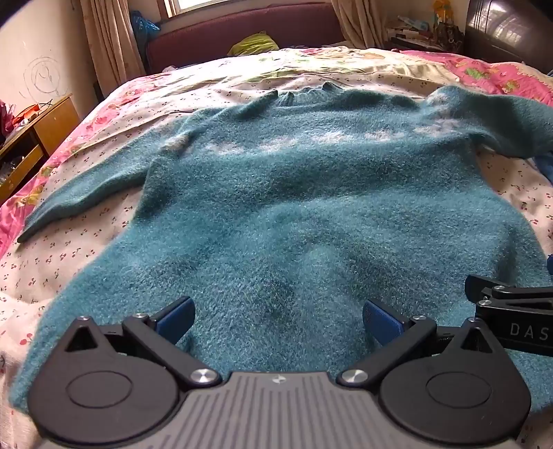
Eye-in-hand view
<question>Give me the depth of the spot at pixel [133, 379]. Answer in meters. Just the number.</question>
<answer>0.052</answer>
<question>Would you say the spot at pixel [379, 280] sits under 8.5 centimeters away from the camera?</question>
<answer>No.</answer>
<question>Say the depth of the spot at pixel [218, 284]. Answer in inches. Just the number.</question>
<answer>6.8</answer>
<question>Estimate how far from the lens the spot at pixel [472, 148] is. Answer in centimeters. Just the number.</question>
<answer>26.1</answer>
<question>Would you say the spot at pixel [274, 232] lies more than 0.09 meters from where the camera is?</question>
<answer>Yes.</answer>
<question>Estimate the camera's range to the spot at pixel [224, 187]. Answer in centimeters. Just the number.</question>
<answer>26.8</answer>
